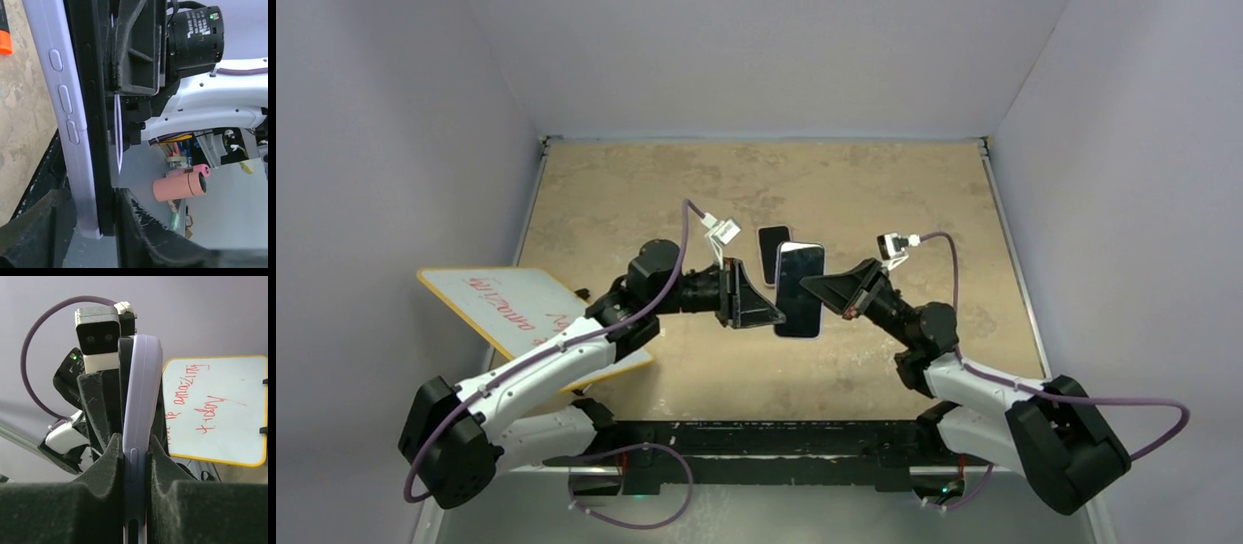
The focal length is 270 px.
Operator: Is the phone case at (51,76) less than 6 inches from where the fingers end?
Robot: yep
